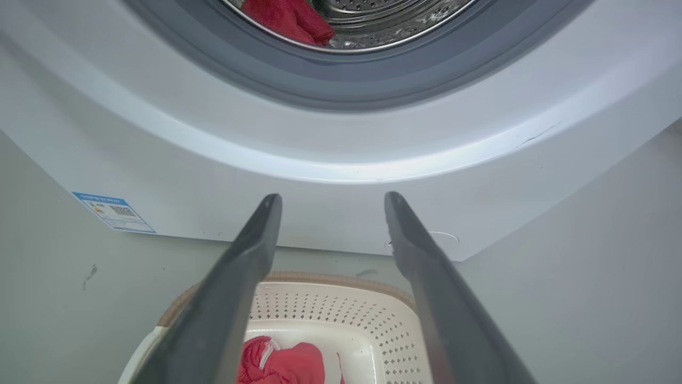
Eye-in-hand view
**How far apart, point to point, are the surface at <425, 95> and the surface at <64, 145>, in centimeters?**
35.0 cm

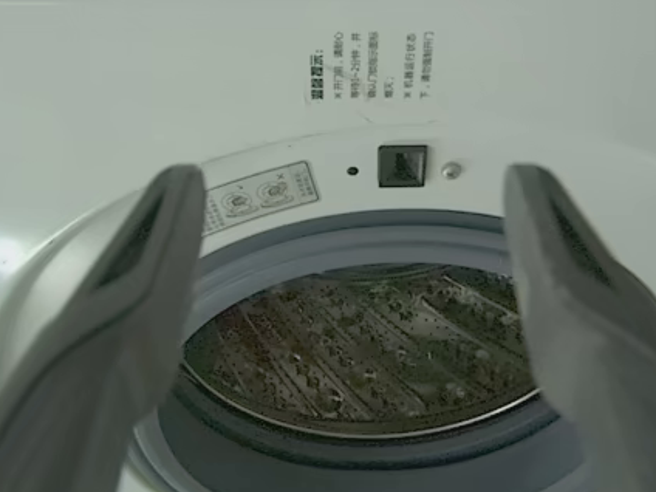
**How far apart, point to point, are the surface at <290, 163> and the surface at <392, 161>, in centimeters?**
4.5 cm

